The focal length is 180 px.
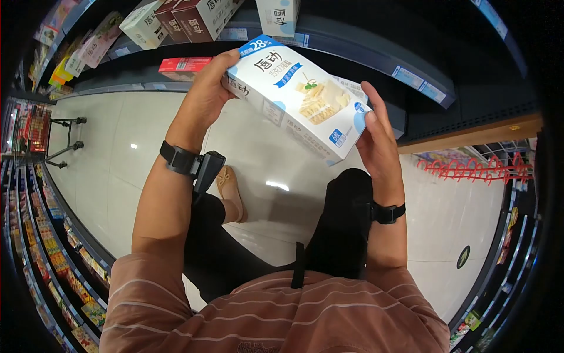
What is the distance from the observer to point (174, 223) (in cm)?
25.1

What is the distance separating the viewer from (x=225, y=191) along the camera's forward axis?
733mm

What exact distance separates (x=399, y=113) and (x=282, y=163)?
0.533m

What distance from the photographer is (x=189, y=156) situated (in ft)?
0.833

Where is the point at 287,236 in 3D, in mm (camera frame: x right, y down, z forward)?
(68, 271, 767)

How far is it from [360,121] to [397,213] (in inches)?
7.09

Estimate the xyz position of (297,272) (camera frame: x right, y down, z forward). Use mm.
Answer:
(58, 223, 368)

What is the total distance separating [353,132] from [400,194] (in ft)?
0.500

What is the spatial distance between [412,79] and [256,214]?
741 mm

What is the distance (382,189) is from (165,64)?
760 mm

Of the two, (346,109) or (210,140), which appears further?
(210,140)

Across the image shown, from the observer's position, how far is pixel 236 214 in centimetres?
66.7

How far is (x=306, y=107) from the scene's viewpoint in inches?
8.84

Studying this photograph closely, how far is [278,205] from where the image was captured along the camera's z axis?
2.471 feet

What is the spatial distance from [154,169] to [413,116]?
0.797 meters

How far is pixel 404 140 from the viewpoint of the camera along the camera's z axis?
544 millimetres

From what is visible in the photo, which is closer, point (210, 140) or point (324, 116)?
point (324, 116)

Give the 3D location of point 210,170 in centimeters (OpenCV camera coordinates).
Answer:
(-9.6, -0.7, 27.3)

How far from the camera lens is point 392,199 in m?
0.266

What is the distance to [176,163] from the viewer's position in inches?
9.43
